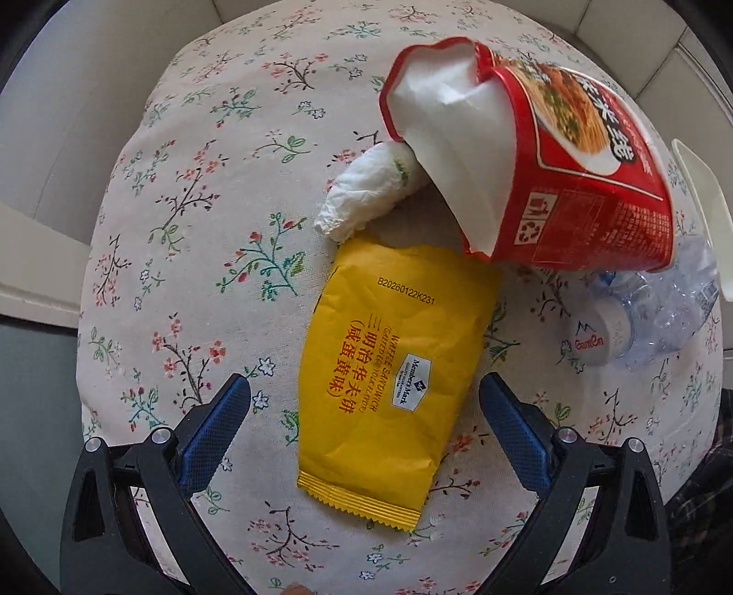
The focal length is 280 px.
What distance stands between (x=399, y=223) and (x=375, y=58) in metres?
0.144

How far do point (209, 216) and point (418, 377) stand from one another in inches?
5.71

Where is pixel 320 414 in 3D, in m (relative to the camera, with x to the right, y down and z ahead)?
(-0.019, 0.049, 0.112)

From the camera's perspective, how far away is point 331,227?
119 mm

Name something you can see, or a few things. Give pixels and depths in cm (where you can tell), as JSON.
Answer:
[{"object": "yellow snack wrapper", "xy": [390, 380], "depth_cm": 11.0}, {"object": "crumpled white tissue", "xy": [367, 192], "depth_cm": 11.4}, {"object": "squashed clear plastic bottle", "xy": [660, 311]}, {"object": "flowered tablecloth", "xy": [197, 238], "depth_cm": 14.3}, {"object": "crushed red noodle cup", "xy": [541, 151], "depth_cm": 4.8}]

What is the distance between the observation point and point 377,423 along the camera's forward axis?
10.8cm

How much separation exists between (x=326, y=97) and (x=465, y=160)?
14.3 centimetres

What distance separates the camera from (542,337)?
12.4 centimetres

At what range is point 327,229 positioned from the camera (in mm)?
120

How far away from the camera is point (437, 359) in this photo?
0.105 meters

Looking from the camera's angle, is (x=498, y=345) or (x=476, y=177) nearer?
(x=476, y=177)

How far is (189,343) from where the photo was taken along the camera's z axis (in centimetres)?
13.4

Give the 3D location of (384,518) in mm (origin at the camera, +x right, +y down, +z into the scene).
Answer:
(8, 97, 97)

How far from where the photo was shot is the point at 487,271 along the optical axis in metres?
0.112

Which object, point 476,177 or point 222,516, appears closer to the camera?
point 476,177

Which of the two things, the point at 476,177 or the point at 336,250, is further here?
the point at 336,250

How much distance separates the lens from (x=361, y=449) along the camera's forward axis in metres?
0.106

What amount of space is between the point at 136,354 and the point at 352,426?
0.145 metres
